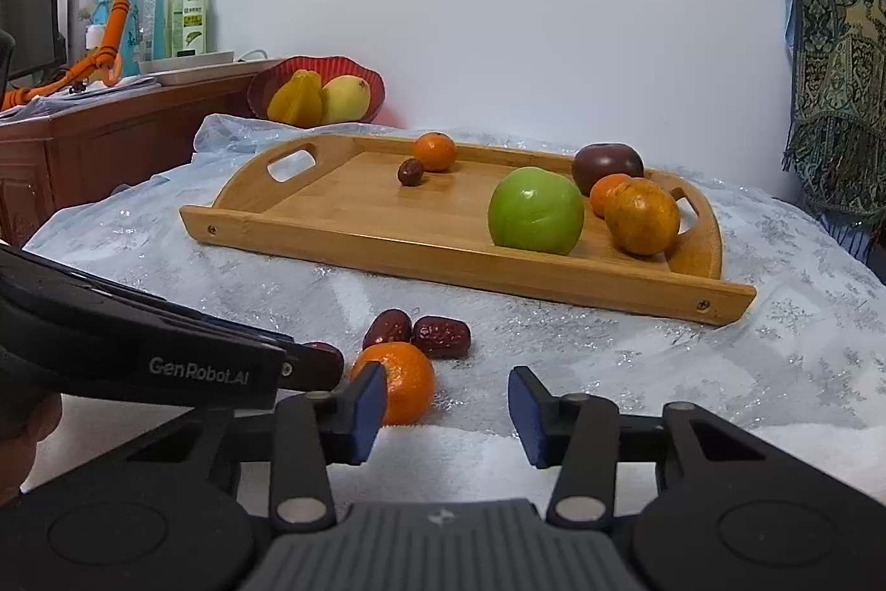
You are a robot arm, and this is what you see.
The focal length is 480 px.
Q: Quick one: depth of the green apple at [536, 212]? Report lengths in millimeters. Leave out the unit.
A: 264
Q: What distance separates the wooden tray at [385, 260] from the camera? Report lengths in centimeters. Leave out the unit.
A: 28.4
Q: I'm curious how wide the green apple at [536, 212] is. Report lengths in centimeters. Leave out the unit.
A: 5.6
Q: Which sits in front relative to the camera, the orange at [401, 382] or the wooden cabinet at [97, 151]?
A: orange
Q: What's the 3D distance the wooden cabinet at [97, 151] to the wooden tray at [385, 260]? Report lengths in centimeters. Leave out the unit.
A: 43.4
